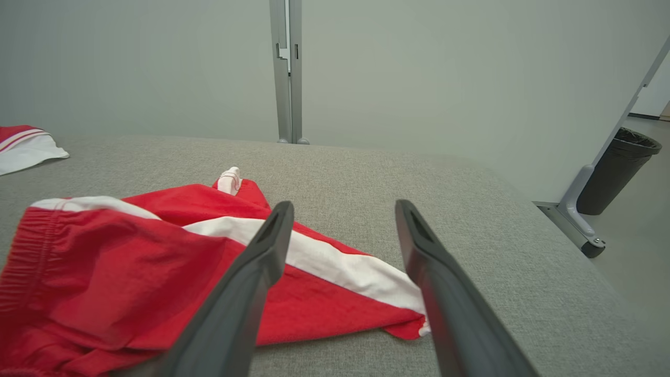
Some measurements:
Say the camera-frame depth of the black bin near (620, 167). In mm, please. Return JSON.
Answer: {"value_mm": 801}
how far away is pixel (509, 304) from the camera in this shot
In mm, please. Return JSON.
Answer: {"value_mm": 223}
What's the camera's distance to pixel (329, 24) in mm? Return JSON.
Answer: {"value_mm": 625}
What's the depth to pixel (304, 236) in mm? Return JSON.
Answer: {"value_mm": 193}
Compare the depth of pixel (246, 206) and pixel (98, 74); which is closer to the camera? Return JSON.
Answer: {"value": "pixel (246, 206)"}
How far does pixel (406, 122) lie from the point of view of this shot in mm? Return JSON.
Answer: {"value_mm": 744}
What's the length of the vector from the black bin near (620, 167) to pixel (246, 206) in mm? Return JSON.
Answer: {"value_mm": 1156}
